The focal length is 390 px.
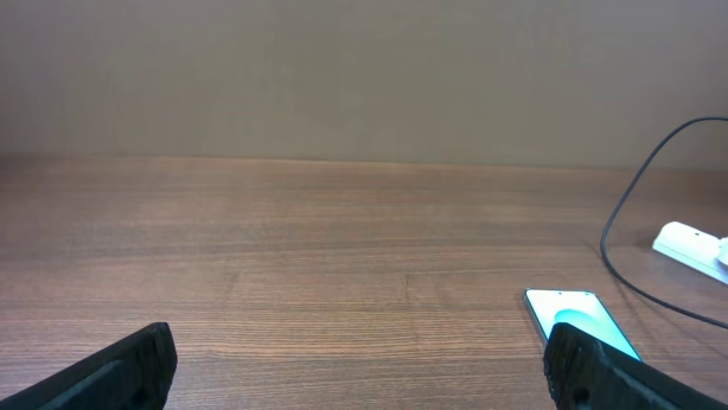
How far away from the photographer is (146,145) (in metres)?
0.606

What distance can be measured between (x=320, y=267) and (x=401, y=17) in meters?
0.369

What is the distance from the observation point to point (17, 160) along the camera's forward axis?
22.43 inches

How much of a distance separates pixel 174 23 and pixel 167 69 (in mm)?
65

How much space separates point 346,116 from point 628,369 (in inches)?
22.27

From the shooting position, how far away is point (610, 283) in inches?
15.51

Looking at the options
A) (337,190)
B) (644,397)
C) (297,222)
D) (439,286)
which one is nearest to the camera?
(644,397)

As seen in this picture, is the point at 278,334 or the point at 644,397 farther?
the point at 278,334

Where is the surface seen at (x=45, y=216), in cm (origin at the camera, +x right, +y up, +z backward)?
(-37.2, -1.3, -44.5)

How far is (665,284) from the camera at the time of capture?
15.65 inches

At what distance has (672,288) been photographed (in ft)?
1.293

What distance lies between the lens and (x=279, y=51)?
0.549 m

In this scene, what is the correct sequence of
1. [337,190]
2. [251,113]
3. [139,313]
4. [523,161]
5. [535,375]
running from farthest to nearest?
1. [523,161]
2. [251,113]
3. [337,190]
4. [139,313]
5. [535,375]

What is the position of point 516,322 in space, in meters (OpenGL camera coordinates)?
(0.136, -0.105, -0.340)

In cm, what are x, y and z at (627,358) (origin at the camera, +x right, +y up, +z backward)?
(5.0, -2.9, -7.2)

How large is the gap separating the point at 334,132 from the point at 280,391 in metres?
0.427

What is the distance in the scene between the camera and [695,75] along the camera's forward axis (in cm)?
60.2

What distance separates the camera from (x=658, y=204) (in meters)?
0.563

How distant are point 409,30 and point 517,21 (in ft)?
0.510

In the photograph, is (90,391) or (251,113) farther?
(251,113)

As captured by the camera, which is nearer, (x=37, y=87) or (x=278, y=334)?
(x=278, y=334)

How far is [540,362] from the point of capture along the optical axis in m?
0.304

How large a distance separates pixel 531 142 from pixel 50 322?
66.5cm
